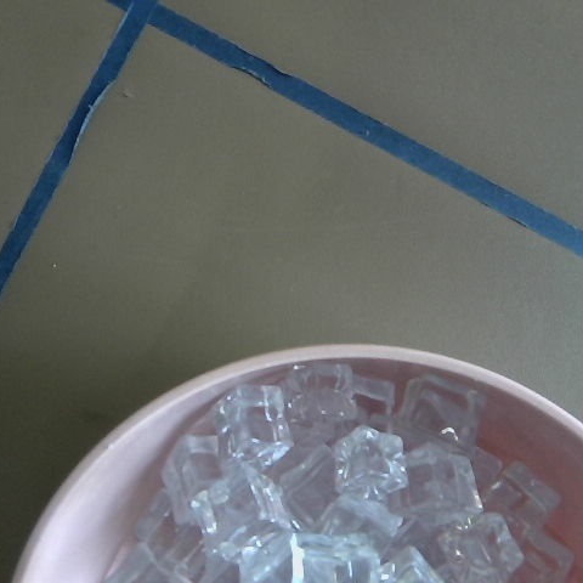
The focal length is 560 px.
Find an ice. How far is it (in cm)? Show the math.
Location: (369, 456)
Opposite edges: (368, 427), (373, 498)
Apparent size = √((373 - 368)² + (498 - 427)²) = 71 px
Actual size ≈ 2.4 cm
Distance = focal length · actual size / apparent size = 560 · 2.4 / 71 = 18.9 cm
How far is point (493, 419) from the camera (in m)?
0.190
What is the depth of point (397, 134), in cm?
24.7
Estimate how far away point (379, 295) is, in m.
0.250
